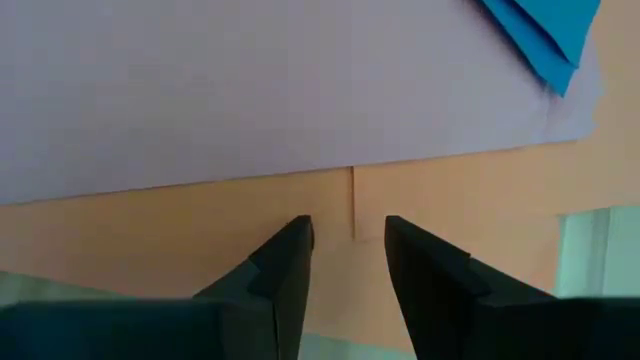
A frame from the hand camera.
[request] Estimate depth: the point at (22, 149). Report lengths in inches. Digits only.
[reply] 3.3
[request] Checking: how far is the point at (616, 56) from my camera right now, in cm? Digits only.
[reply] 18.4
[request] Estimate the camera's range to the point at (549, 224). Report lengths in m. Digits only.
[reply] 0.167
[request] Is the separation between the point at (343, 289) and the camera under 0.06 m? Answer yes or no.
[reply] no
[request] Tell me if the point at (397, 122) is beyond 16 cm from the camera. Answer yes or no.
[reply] no
